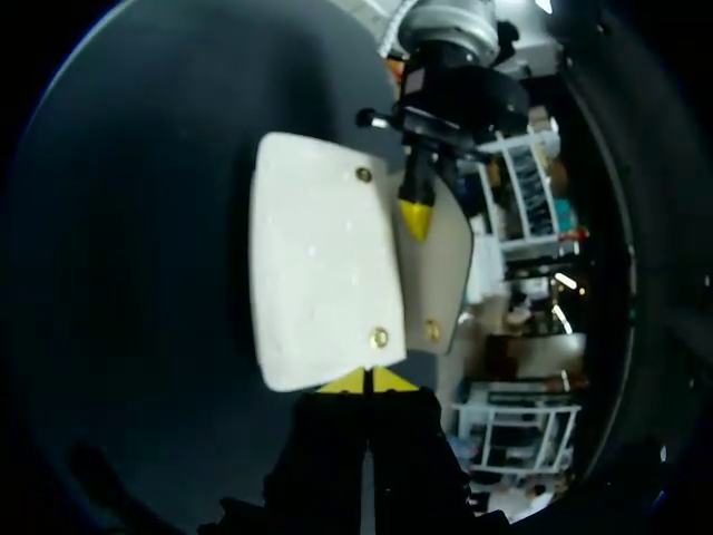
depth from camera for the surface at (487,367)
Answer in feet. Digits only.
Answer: 13.7
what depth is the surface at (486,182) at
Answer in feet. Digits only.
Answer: 7.5
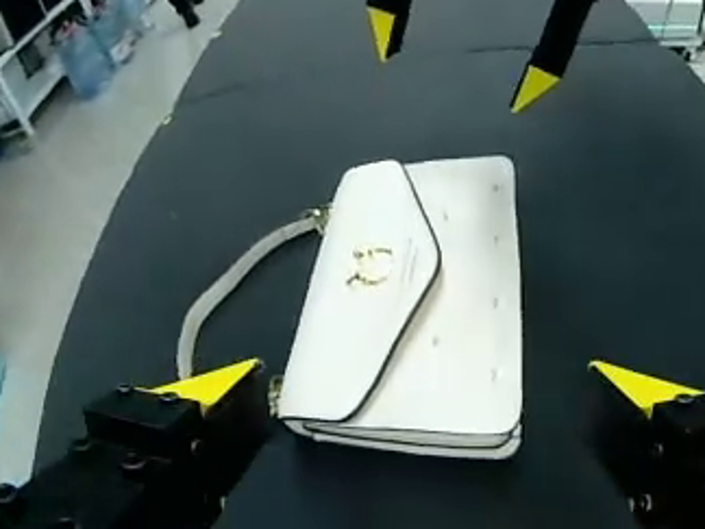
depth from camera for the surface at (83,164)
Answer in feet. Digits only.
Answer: 7.3
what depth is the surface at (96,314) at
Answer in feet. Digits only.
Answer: 1.3
